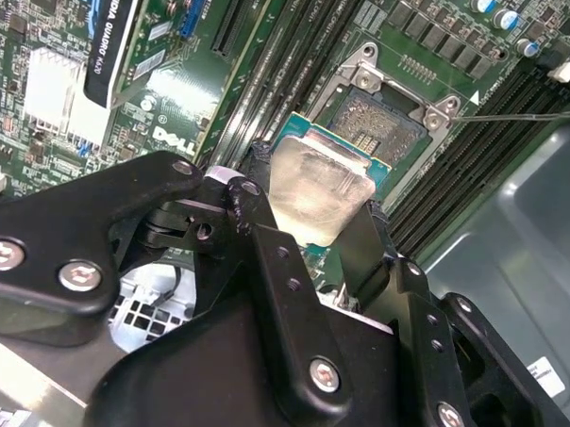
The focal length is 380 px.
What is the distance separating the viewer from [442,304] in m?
0.113

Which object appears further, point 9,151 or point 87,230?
point 9,151

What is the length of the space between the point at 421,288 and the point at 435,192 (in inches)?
5.36

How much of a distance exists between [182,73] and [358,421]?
0.189 m

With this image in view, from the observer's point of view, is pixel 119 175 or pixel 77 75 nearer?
pixel 119 175

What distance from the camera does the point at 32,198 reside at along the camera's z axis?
0.069 metres

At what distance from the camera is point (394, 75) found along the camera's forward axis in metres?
0.198

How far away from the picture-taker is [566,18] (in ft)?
0.592

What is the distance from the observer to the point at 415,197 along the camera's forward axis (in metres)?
0.235

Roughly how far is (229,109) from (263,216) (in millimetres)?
114

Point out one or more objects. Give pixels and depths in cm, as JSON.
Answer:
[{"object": "cpu", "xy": [322, 191], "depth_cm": 14.6}]

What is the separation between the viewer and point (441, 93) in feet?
0.664

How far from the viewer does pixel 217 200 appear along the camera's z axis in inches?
4.32

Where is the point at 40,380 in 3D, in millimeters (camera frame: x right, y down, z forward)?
(-36, 24, 54)

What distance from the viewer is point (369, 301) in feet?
0.392

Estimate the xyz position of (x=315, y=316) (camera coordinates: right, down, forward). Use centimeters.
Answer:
(0.6, 2.0, 7.3)

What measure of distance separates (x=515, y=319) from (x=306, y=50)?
17.5cm

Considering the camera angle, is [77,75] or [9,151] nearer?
[77,75]
